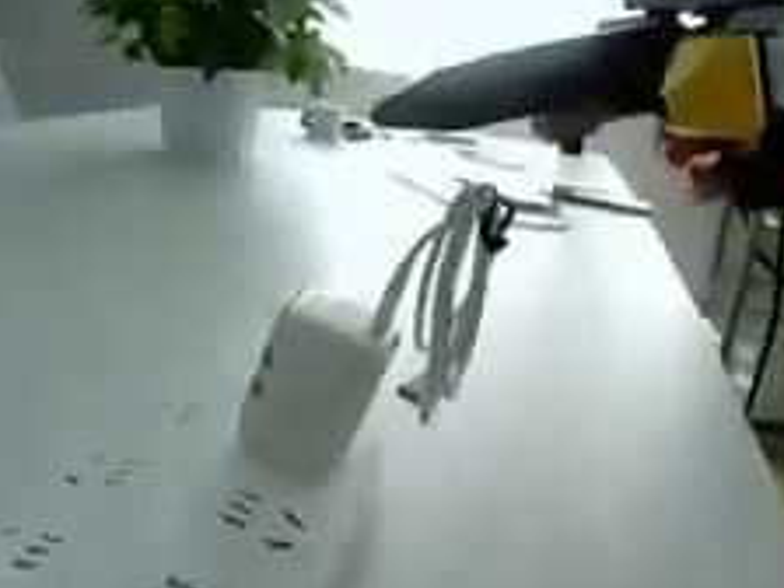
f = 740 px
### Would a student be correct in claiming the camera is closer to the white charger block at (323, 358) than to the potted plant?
yes

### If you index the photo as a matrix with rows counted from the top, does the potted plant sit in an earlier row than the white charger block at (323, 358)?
yes

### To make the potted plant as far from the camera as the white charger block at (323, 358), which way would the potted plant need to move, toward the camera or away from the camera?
toward the camera

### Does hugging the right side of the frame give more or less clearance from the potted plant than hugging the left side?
more

